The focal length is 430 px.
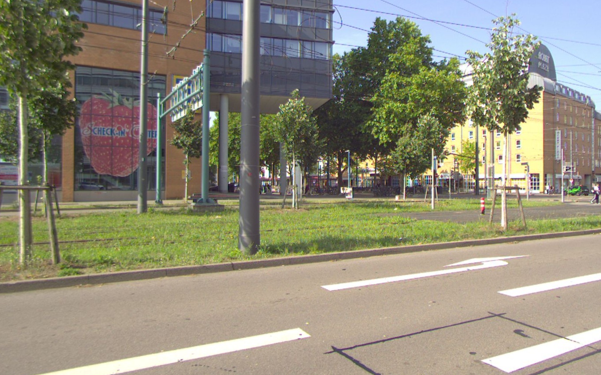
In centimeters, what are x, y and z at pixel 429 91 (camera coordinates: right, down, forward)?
(1327, -946, 4367)

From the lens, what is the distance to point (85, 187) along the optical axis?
35.2 metres

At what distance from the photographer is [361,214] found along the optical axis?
18739mm

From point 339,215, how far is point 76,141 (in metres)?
26.0

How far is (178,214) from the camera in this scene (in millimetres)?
18752

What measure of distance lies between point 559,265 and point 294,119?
1613 cm

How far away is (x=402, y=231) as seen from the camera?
11.0 meters

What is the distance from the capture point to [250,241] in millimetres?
7909

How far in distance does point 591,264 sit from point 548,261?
2.20 ft

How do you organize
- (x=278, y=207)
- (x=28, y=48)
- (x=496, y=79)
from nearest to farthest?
(x=28, y=48) → (x=496, y=79) → (x=278, y=207)

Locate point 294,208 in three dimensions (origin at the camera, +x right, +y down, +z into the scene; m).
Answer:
(-0.28, 1.00, 21.93)

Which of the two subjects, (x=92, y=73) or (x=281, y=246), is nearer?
(x=281, y=246)

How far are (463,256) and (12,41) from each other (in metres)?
7.85

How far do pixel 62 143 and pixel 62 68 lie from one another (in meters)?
30.2

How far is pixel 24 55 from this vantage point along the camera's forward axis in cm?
643

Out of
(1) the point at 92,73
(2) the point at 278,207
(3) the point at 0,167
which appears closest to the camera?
(2) the point at 278,207

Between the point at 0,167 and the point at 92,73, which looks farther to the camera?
the point at 92,73

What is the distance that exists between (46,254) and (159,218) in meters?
8.54

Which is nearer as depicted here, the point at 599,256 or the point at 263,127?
the point at 599,256

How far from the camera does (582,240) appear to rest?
978 cm

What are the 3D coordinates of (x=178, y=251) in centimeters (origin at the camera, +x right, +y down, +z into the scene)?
(-237, 120, 859)

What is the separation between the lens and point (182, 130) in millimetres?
30823

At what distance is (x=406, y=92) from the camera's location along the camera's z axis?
43504 millimetres
